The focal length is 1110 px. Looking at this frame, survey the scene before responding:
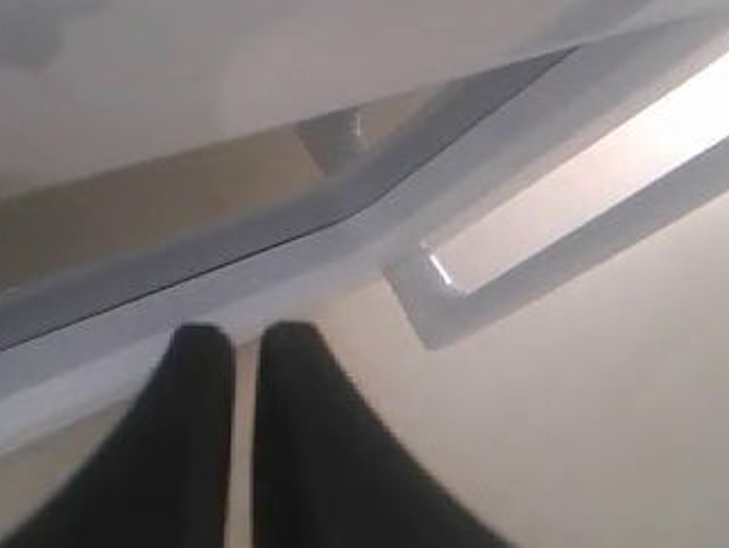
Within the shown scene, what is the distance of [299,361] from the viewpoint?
0.108 m

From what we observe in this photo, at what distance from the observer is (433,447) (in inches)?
15.56

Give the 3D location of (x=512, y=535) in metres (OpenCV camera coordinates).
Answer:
(0.050, 0.088, 0.400)

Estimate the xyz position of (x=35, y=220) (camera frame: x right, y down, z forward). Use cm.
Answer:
(-10.0, -1.6, 33.1)

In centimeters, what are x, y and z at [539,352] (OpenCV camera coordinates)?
(6.9, 3.0, 45.3)

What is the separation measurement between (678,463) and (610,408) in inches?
1.46

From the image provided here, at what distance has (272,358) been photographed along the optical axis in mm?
112

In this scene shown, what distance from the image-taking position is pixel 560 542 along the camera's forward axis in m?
0.409

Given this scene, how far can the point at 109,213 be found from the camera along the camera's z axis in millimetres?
350

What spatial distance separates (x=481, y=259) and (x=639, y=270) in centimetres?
10.5

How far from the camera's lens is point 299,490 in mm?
89

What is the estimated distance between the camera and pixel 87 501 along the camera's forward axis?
0.265 ft

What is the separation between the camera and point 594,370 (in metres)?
0.468

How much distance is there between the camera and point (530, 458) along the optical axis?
0.421 m
